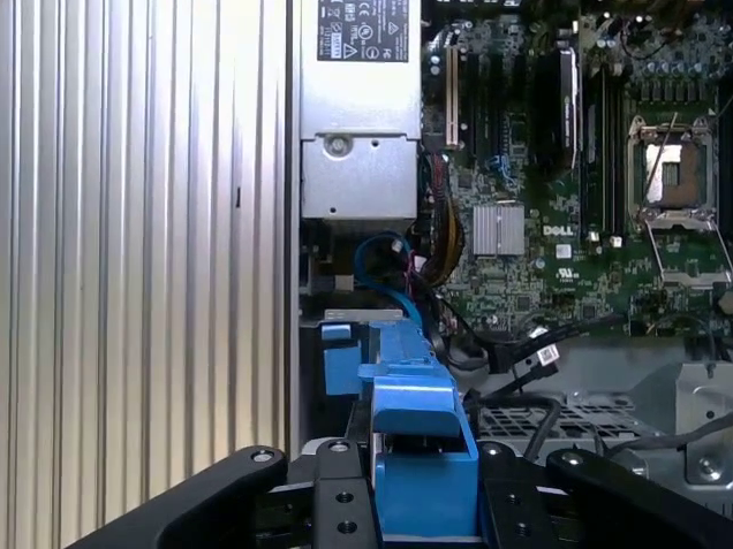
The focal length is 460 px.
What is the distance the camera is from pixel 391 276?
12.89 inches

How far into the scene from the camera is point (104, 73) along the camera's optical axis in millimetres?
410

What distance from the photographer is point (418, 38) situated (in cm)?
24.8

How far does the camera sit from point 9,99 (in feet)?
1.340

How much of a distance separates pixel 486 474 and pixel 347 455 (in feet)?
0.107

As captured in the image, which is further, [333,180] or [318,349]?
[318,349]

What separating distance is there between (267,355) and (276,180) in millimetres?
158

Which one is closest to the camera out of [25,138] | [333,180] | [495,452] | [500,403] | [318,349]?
[495,452]

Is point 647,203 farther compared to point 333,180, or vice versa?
point 647,203

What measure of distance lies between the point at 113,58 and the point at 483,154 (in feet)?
1.126

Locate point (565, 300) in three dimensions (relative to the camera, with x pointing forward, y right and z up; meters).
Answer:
(0.392, 0.172, -0.023)

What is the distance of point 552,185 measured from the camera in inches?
15.42

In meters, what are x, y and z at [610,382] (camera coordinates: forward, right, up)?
(0.406, 0.219, -0.098)

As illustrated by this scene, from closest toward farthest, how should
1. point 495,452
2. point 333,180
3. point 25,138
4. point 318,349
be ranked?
point 495,452
point 333,180
point 318,349
point 25,138

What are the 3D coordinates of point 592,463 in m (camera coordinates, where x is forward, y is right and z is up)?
(0.107, 0.054, -0.045)

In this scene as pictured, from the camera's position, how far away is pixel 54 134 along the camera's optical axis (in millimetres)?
408

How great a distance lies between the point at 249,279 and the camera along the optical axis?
0.409 meters

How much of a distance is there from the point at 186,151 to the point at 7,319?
0.724 ft

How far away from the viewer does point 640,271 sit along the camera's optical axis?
0.394 metres

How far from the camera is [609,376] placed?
15.97 inches

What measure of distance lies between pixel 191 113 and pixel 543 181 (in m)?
0.318

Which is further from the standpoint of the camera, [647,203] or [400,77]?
[647,203]

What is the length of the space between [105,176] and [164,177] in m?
0.053
